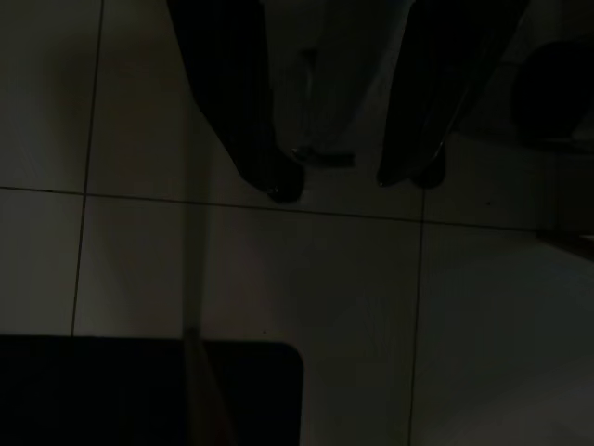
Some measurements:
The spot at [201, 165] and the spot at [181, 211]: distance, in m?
0.086m
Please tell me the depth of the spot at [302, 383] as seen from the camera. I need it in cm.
64.2cm
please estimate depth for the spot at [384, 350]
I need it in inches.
26.1in
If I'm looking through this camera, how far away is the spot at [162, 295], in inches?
24.3in
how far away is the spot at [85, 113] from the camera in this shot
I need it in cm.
61.6cm
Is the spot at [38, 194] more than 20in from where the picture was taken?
yes
